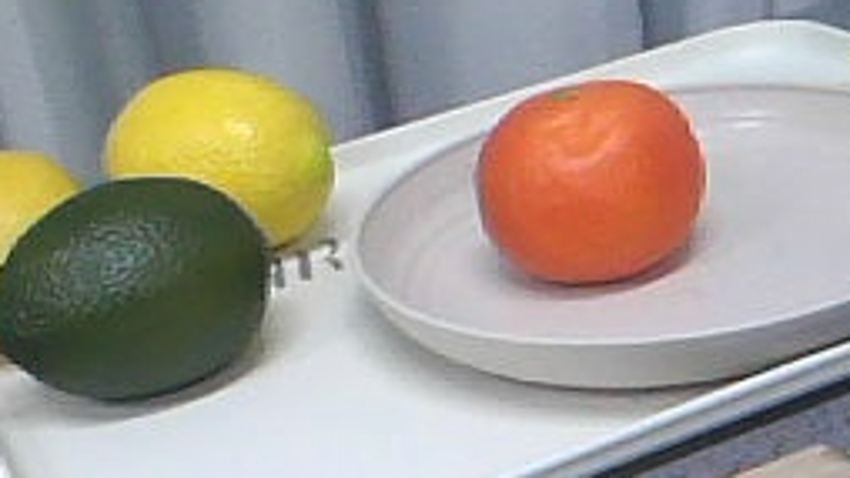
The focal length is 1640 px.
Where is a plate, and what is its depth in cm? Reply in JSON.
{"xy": [844, 208], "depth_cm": 54.6}
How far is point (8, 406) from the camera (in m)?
0.518
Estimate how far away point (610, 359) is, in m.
0.443
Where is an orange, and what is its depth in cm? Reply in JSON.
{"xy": [593, 172], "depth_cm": 48.7}
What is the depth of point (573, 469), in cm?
42.2
